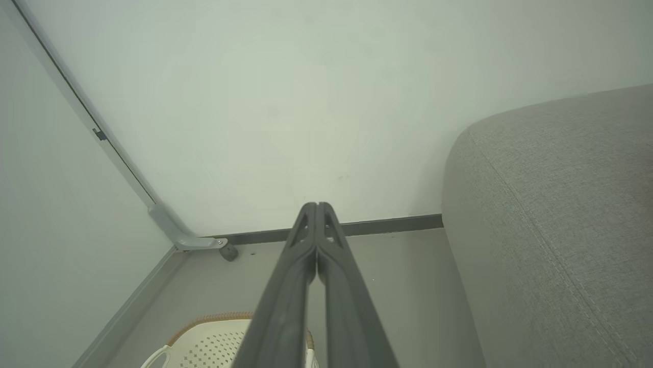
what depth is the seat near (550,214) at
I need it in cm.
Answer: 23.7 centimetres
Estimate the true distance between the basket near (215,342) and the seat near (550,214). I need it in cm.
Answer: 59.1 centimetres
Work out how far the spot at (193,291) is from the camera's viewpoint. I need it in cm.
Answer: 78.1 centimetres
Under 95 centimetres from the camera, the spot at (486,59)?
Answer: yes
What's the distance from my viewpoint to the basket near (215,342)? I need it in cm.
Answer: 50.0 centimetres
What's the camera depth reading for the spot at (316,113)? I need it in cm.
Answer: 56.7 centimetres
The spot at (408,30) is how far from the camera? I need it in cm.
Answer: 44.1 centimetres
